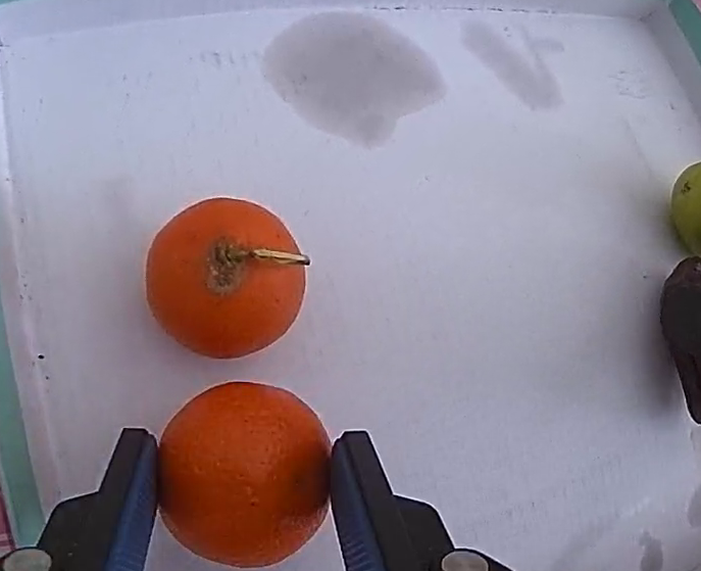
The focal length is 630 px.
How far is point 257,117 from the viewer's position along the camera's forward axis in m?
0.172

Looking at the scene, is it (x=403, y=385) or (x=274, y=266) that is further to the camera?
(x=403, y=385)

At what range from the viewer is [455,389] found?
168mm

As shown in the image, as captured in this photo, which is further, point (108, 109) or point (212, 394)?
point (108, 109)

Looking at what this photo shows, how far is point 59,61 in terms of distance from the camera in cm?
15.6

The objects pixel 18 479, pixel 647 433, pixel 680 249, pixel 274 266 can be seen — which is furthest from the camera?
pixel 680 249

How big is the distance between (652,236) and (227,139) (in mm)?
156

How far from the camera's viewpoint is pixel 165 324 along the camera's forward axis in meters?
0.129

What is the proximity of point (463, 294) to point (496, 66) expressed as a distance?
89 millimetres

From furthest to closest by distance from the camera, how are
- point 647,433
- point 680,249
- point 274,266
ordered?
1. point 680,249
2. point 647,433
3. point 274,266

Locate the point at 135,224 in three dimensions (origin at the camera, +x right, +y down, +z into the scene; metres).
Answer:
(-0.054, -0.016, 0.150)

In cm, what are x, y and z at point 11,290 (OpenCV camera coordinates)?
(-7.8, 0.1, 13.0)

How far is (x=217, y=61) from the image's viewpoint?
0.173m

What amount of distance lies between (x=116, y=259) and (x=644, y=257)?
6.93 inches

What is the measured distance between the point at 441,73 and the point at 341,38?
3.6cm

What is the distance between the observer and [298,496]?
0.111 metres

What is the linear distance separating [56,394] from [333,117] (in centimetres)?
10.9

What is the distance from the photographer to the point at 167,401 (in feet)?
0.462

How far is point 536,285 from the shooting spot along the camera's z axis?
0.616 feet

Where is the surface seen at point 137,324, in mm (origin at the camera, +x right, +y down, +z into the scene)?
(-51, 9, 144)

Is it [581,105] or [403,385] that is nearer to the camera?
[403,385]

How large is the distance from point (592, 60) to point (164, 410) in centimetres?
21.0

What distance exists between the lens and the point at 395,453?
15.7 centimetres
